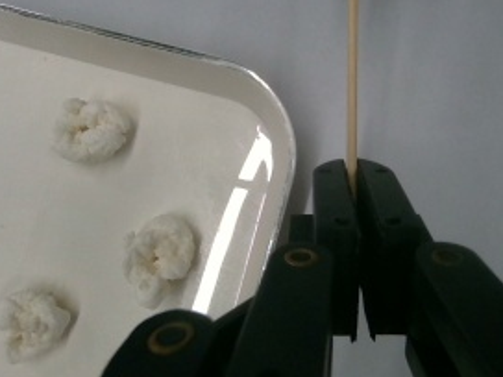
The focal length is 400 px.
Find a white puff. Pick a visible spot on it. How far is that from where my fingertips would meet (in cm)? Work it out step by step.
Where the fingertips would meet: at (341, 196), depth ≈ 11.4 cm
White puff: at (161, 248), depth ≈ 12.6 cm
Forward = object depth - fingertip depth = 12.6 - 11.4 = 1.2 cm
Right of the fingertips ≈ -5.5 cm
Down from the fingertips ≈ 1.7 cm
Total distance = √(forward² + right² + down²) = √(1.2² + (-5.5)² + 1.7²) = 5.9 cm
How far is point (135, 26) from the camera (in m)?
0.145
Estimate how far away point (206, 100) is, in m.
0.138
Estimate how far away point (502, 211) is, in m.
0.131
